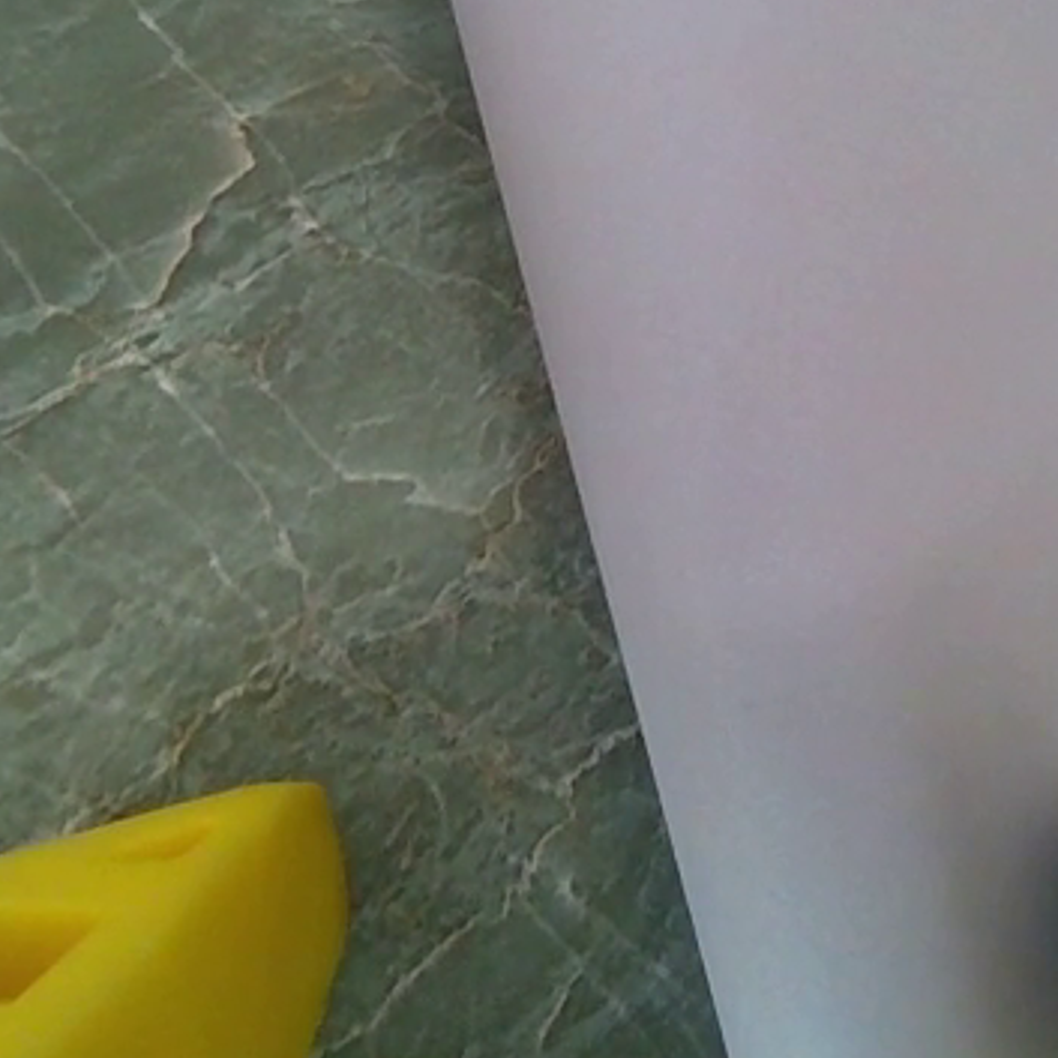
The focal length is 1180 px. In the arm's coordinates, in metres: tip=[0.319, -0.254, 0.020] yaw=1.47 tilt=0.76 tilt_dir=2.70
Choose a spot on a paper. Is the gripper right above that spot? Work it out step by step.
Paper: pixel (987, 505)
Spot straight below the gripper: (706, 839)
Error right in the image ≈ 0.028 m
Error up in the image ≈ 0.029 m
Image right, in the arm's axes = (cos(yaw), sin(yaw)) = (cos(1.47), sin(1.47)) = (0.101, 0.995)
Image up, in the arm's axes = (-sin(yaw), cos(yaw)) = (-0.995, 0.101)
Move = error right × image right + error up × image up = 0.028 × (0.101, 0.995) + 0.029 × (-0.995, 0.101) = (-0.026, 0.031) m
Target = tip + move = (0.319, -0.254) + (-0.026, 0.031) = (0.293, -0.223) m
Length of the move = √((-0.026)² + 0.031²) = 0.040 m
Lined up (within 0.02 m)? 0.040 ≥ 0.02, so no
